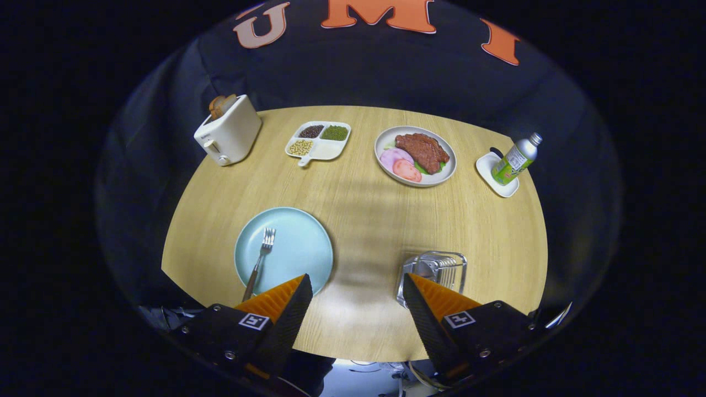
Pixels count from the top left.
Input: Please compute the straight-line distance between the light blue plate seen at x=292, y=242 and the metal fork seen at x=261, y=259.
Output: 8cm
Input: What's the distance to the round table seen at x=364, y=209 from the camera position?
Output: 35cm
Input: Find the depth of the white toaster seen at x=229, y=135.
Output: 34cm
